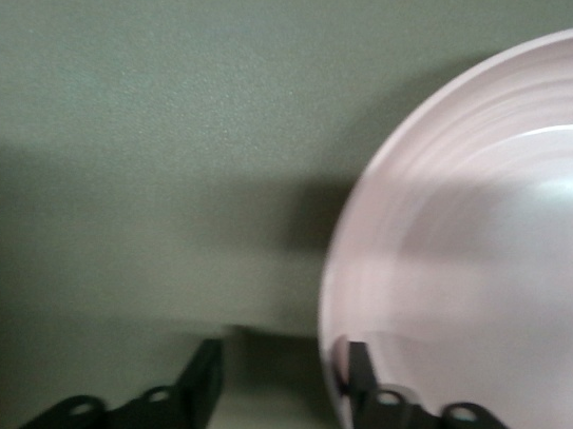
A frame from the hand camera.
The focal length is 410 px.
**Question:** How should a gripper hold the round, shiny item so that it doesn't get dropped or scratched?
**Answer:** Grip it gently but securely by the rim and keep it level while lifting.

**Question:** Find the difference in distance from the camera, point (32,408) versus the pink plate located at (495,261). In centimetres, please. Round it. Digits only.
**Answer:** 3

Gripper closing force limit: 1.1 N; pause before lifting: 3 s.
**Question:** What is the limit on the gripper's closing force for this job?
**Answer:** The closing force limit is 1.1 N.

**Question:** Along the viewing direction, how far away is point (564,14)? In centimetres, please. Round it. Digits only.
**Answer:** 15

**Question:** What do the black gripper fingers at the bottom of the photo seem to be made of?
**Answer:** They seem to be made of hard black plastic.

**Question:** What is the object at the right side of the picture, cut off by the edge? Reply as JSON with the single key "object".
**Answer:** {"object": "pink plate"}

**Question:** is point (520,81) behind point (136,160) depth-wise
True or false?
**Answer:** False.

